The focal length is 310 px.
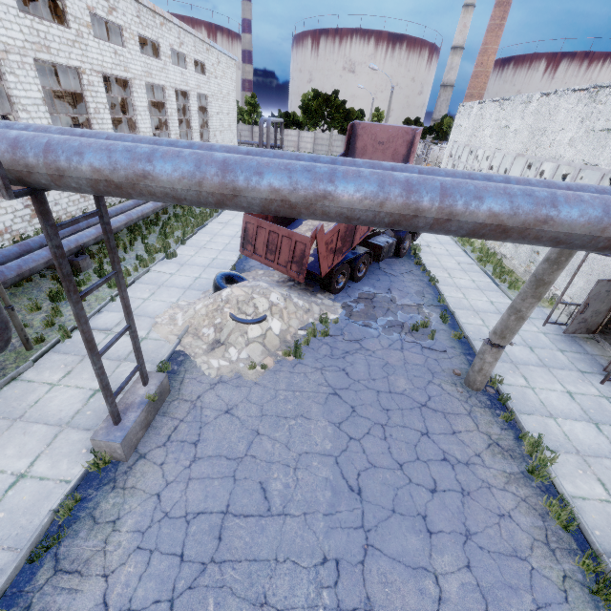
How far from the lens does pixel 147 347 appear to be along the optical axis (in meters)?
8.45

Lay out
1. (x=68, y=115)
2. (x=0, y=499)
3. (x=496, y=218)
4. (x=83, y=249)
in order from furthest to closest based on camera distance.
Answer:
1. (x=68, y=115)
2. (x=83, y=249)
3. (x=0, y=499)
4. (x=496, y=218)

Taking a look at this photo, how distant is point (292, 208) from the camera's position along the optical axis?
3.22 m

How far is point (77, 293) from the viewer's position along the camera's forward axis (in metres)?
4.35

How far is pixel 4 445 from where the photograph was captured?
5777 mm

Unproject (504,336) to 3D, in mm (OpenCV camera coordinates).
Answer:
(4653, 725, 7141)

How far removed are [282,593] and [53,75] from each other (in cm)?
4724

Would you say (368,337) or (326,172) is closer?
(326,172)

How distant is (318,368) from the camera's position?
27.4 ft

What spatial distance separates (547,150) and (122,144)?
18395mm

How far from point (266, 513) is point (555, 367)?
371 inches

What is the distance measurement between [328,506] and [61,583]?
3983 mm

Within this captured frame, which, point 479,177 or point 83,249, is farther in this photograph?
point 83,249

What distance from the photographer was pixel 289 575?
14.9ft

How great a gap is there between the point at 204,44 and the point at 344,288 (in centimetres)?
3141

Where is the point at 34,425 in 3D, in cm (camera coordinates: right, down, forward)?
(-548, 243, 618)

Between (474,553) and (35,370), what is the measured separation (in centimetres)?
991

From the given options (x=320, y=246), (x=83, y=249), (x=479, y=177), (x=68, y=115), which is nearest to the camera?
(x=479, y=177)

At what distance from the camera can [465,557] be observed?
4.94m

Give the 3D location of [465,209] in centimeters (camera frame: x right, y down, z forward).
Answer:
(160, -96, 305)

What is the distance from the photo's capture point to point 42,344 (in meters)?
8.20

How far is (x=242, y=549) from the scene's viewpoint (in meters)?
4.76

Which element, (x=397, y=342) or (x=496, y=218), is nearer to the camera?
(x=496, y=218)
